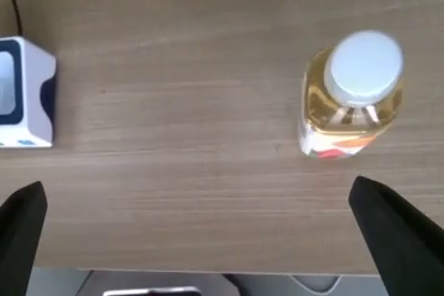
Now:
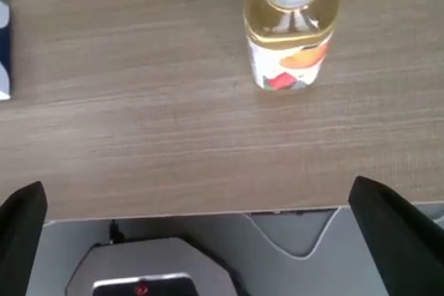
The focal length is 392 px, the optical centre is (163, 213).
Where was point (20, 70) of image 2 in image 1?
[63, 119]
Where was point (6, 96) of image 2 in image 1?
[48, 144]
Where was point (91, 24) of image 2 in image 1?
[135, 79]
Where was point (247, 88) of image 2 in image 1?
[290, 151]
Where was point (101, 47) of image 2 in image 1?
[144, 102]
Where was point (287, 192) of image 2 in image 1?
[327, 257]
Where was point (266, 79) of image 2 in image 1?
[314, 151]
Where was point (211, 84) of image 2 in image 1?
[253, 145]
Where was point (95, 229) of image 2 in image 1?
hidden
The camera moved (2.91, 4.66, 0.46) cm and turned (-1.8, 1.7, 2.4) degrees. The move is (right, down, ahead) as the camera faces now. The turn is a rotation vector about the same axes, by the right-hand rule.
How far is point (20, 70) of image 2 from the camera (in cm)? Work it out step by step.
Match in image 1: (63, 119)
Lens distortion: small
With the camera's turn undone = (63, 119) rotated by (1.8, -1.7, -2.4) degrees = (45, 110)
Shift in y = 110 − 70 = 40 px
Pixels from centre = 110 − 213 = -103 px
Depth = (focal length × move down − pixels from centre × move ahead) / shift = (392 × 4.66 − (-103) × 0.46) / 40 = (1826.72 − (-47.38)) / 40 = 1874.1 / 40 = 46.9 cm
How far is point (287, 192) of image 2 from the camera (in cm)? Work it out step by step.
Match in image 1: (327, 257)
Lens distortion: small
With the camera's turn undone = (327, 257) rotated by (1.8, -1.7, -2.4) degrees = (314, 238)
Shift in y = 238 − 192 = 46 px
Pixels from centre = 238 − 213 = 25 px
Depth = (focal length × move down − pixels from centre × move ahead) / shift = (392 × 4.66 − 25 × 0.46) / 46 = (1826.72 − 11.5) / 46 = 1815.22 / 46 = 39.5 cm
